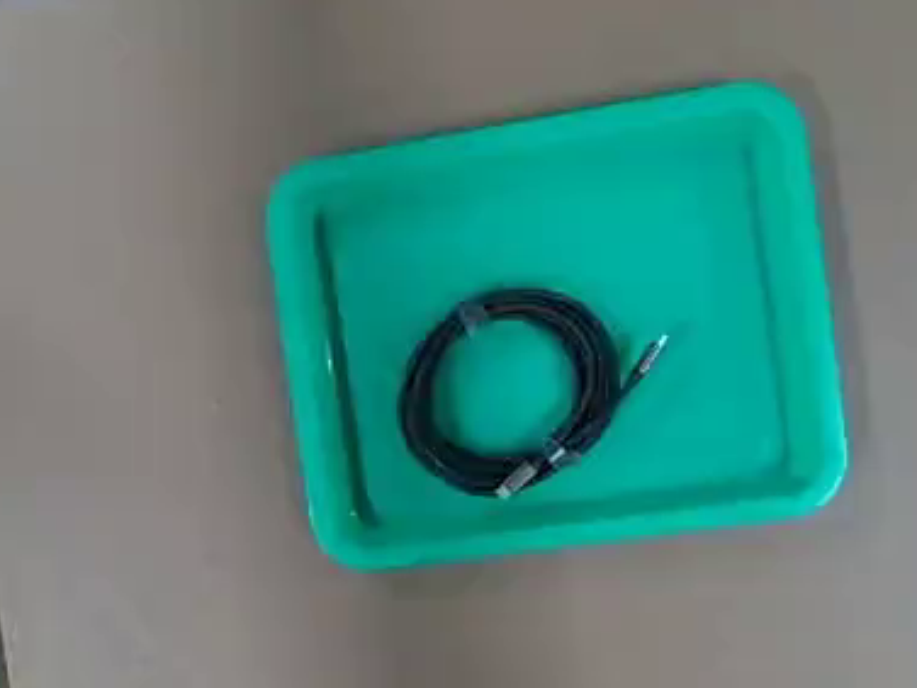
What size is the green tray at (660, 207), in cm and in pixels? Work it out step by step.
Actual size ≈ 33.4 cm
Edge pixels: (287, 365), (825, 292)
Size in pixels = √((825 − 287)² + (365 − 292)²) = 543 px
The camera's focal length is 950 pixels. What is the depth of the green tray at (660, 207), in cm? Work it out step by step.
Depth = focal length × actual size ÷ size in pixels = 950 × 33.4 ÷ 543 = 58.4 cm
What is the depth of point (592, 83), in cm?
59.6
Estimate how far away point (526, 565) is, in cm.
61.9
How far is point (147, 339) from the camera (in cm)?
64.7
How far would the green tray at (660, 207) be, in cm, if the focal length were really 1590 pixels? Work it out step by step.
Depth = focal length × actual size ÷ size in pixels = 1590 × 33.4 ÷ 543 = 97.8 cm
